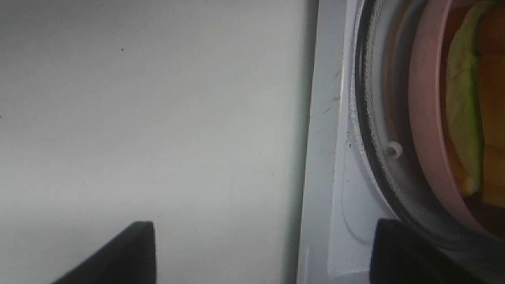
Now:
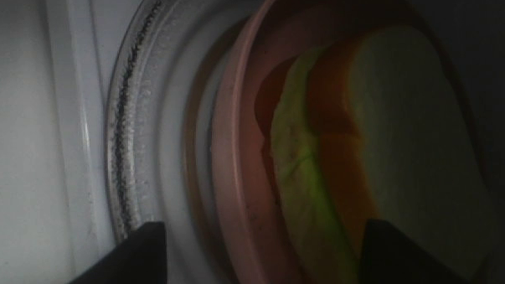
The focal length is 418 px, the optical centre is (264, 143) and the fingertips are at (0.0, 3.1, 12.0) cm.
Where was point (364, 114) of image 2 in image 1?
out of view
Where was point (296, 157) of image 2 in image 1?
[461, 67]
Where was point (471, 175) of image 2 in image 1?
out of view
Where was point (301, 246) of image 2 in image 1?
[452, 124]
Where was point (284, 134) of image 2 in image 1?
[457, 50]
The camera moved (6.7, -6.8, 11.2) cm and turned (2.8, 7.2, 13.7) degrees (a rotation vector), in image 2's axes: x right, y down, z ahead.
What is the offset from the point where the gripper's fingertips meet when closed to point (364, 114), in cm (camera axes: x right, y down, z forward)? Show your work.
In image 1: out of view, so can't triangulate
Estimated depth ≈ 18.1 cm
Right of the camera = (x − centre x) × depth ÷ focal length = (364 − 264) × 18.1 ÷ 418 = 4.3 cm
Down from the camera = (y − centre y) × depth ÷ focal length = (114 − 143) × 18.1 ÷ 418 = -1.3 cm
From the fingertips = (right, down, depth) − fingertips = (4.3, -1.3, 18.1) − (0.0, 3.1, 12.0) = (4.3, -4.4, 6.1) cm
Between the fingers? no
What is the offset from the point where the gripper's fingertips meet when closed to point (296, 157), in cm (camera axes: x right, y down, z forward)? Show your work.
In image 1: (461, 67)
Lens distortion: small
Without the rotation = (461, 67) rotated by (-2.8, -7.2, -13.7) degrees = (380, 55)
Parallax in y = 55 − 157 = -102 px
Pixels from centre = 55 − 143 = -88 px
Depth = (focal length × move down − pixels from centre × move ahead) ÷ parallax = (418 × (-6.8) − (-88) × 11.2) ÷ (-102) = (-2842.4 − (-985.6)) ÷ (-102) = -1856.8 ÷ (-102) = 18.2 cm
Right of the camera = (x − centre x) × depth ÷ focal length = (296 − 264) × 18.2 ÷ 418 = 1.4 cm
Down from the camera = (y − centre y) × depth ÷ focal length = (157 − 143) × 18.2 ÷ 418 = 0.6 cm
From the fingertips = (right, down, depth) − fingertips = (1.4, 0.6, 18.2) − (0.0, 3.1, 12.0) = (1.4, -2.5, 6.2) cm
Between the fingers? no
